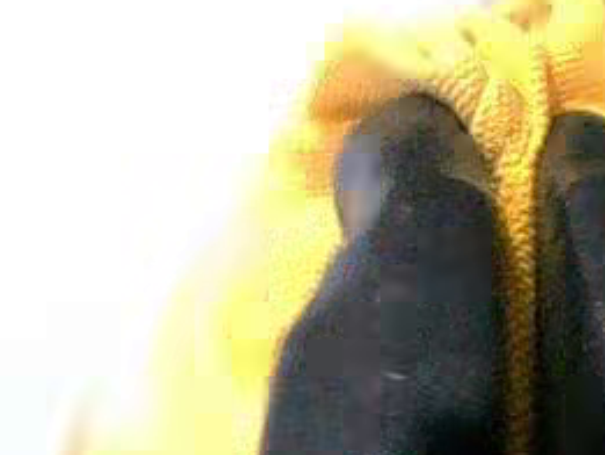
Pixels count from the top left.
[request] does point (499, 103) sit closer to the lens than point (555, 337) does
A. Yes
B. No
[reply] B.
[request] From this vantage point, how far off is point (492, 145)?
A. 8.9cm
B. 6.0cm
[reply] A.
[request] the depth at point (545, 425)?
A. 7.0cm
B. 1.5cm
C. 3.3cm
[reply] A.
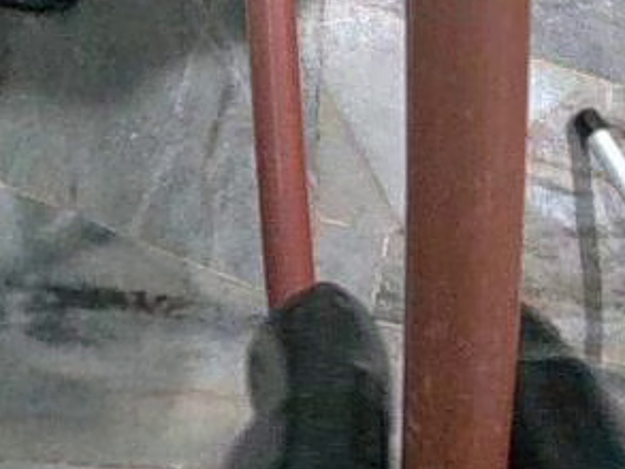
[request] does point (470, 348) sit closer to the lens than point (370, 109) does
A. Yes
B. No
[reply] A.
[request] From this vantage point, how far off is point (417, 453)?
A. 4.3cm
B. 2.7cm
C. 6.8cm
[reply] C.
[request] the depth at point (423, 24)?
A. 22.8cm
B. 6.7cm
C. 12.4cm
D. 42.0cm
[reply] B.
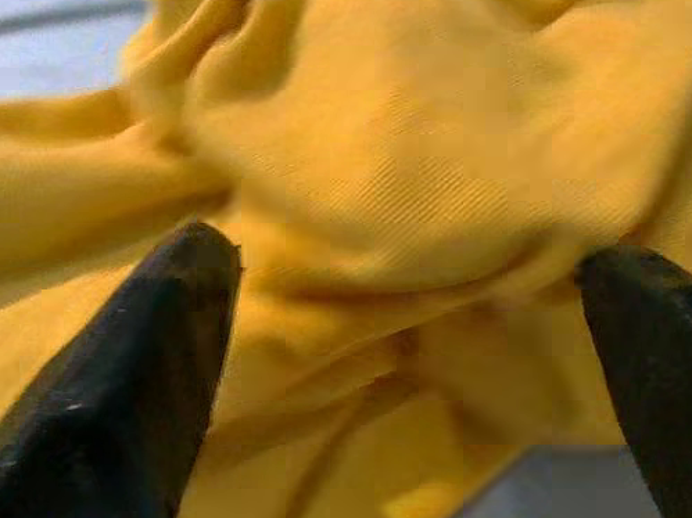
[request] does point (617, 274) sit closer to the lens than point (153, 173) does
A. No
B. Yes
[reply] B.
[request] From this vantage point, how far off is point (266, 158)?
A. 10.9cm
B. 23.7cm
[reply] A.
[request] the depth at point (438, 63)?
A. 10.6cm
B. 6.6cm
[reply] A.
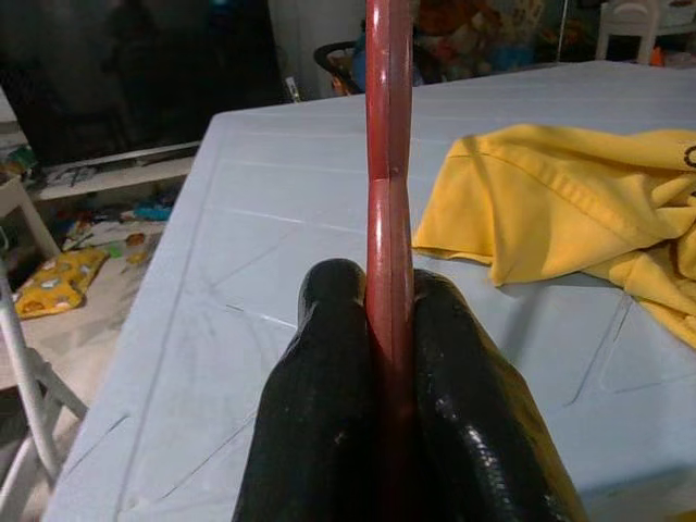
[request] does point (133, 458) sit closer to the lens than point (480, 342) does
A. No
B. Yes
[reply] A.
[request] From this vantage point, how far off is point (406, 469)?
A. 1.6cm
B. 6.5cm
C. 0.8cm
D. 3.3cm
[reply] B.
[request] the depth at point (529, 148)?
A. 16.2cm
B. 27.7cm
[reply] B.
